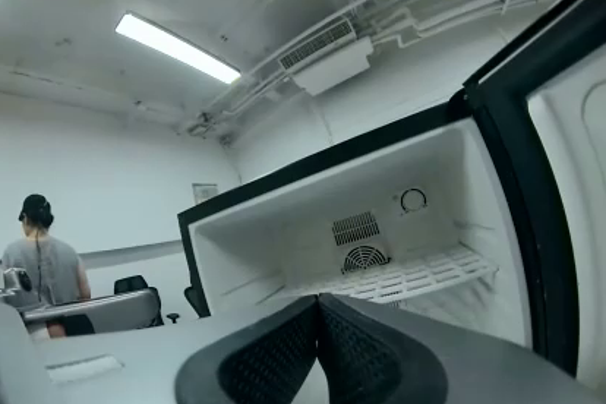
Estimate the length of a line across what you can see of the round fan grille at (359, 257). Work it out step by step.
Real size ≈ 7.5 cm
Edges: (344, 261), (382, 253)
Size in the image = √((382 − 344)² + (261 − 253)²) = 39 px
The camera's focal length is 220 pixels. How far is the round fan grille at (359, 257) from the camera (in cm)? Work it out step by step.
Depth = focal length × real size ÷ size in the image = 220 × 7.5 ÷ 39 = 42.3 cm
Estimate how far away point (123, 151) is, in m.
2.105
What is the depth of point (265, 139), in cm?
337.2
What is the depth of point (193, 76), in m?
2.335
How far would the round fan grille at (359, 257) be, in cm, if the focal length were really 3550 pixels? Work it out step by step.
Depth = focal length × real size ÷ size in the image = 3550 × 7.5 ÷ 39 = 682.7 cm
